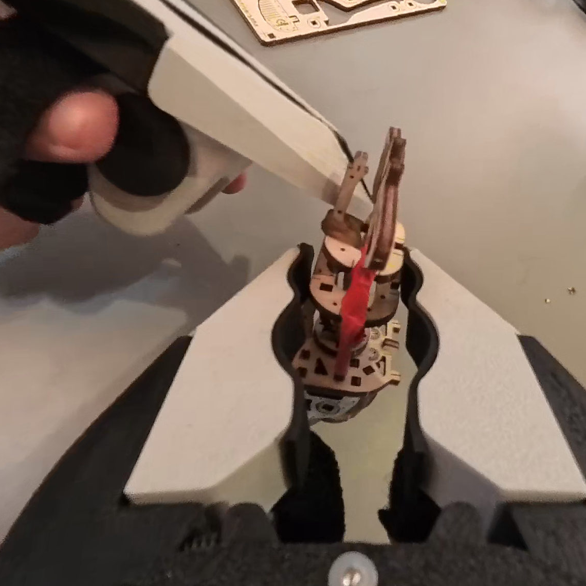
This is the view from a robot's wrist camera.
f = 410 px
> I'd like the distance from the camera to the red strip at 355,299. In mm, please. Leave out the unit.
113
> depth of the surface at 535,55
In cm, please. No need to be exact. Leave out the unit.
32
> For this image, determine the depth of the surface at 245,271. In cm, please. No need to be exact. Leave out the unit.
22
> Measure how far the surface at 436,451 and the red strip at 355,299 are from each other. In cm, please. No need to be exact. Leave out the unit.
5
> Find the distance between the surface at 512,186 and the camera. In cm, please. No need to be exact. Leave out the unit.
26
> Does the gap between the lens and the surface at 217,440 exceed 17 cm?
No.
